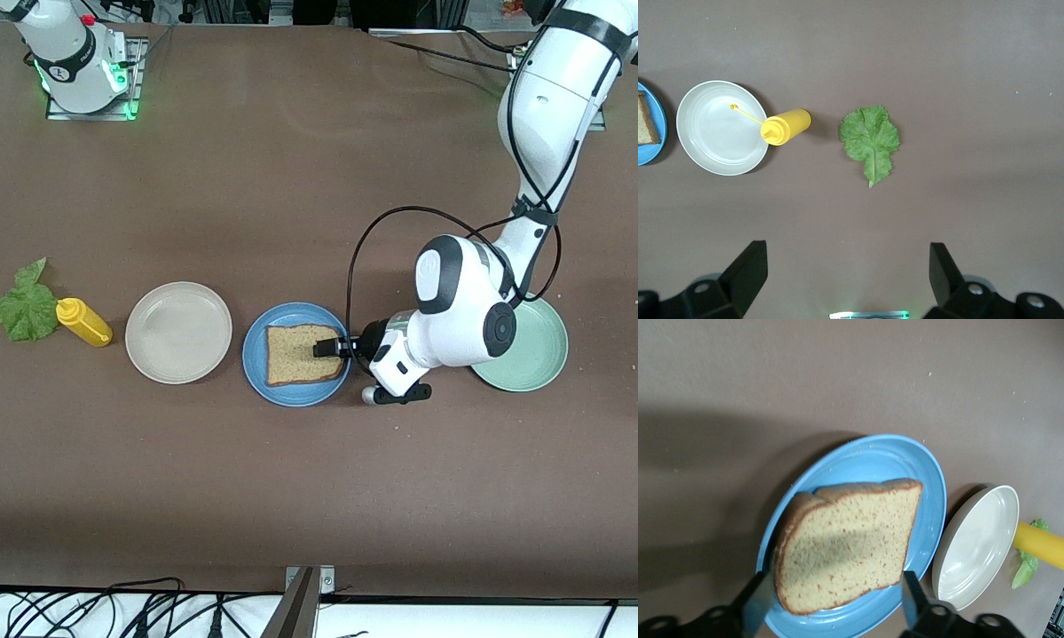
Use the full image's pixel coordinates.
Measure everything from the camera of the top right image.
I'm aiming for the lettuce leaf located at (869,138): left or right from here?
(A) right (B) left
A
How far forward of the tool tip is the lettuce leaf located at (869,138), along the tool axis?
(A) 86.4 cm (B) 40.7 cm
B
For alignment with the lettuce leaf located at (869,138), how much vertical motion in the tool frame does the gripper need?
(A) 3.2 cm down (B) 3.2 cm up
B
